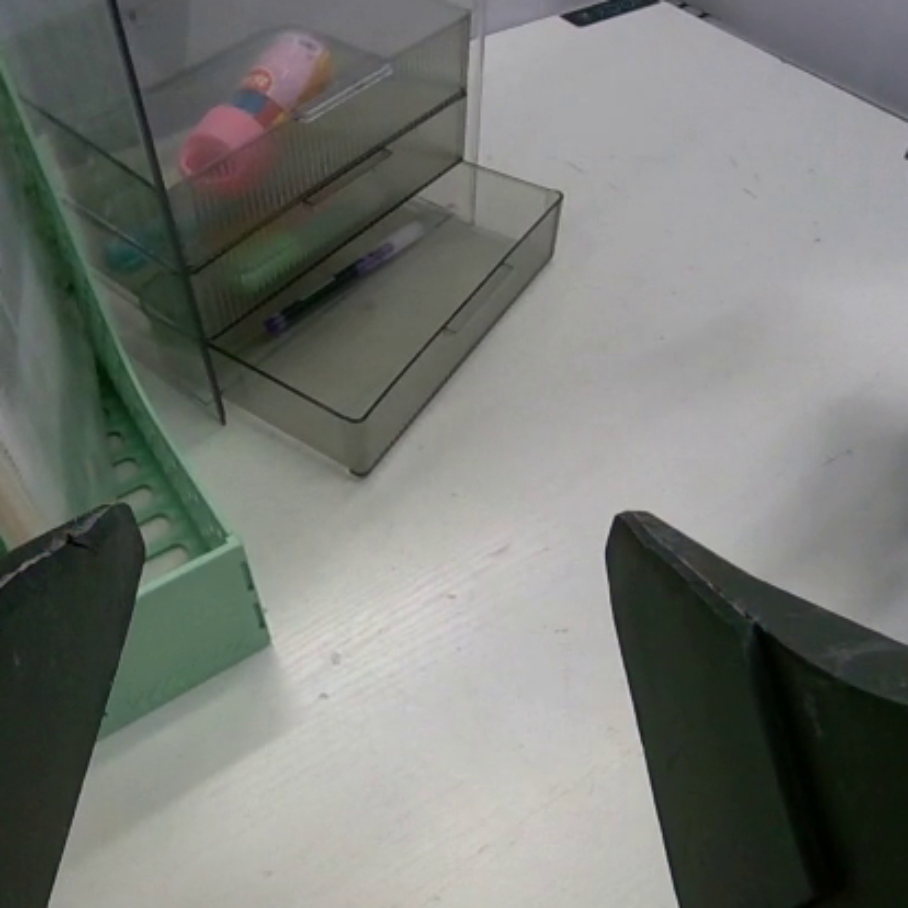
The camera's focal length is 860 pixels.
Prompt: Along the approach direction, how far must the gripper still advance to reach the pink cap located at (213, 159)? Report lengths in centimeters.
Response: 28.5 cm

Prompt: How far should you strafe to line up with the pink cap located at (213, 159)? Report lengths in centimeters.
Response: 8.8 cm left

